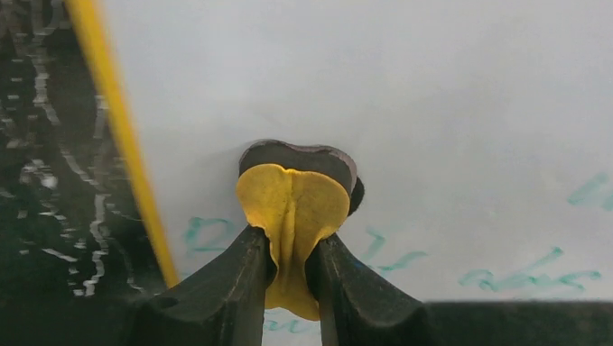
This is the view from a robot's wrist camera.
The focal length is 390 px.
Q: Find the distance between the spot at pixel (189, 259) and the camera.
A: 17.4 centimetres
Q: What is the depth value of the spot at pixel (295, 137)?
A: 13.4 centimetres
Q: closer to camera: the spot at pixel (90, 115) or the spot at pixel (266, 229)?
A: the spot at pixel (266, 229)
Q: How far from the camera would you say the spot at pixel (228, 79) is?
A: 12.3 centimetres
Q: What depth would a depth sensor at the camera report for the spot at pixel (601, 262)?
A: 17.7 centimetres
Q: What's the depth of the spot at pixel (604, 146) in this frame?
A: 13.8 centimetres
